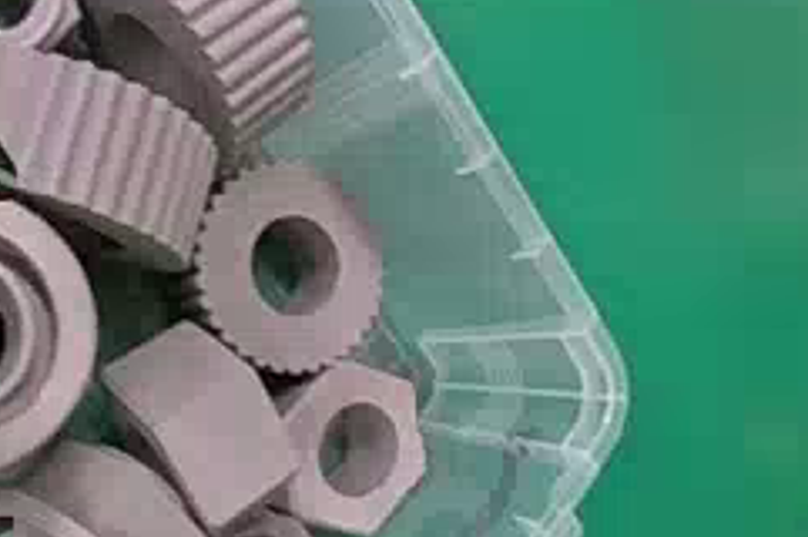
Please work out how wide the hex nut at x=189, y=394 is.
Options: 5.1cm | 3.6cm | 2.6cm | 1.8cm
5.1cm
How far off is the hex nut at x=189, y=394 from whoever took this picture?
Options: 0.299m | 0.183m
0.299m
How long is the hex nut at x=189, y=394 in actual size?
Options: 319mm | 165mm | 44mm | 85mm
85mm
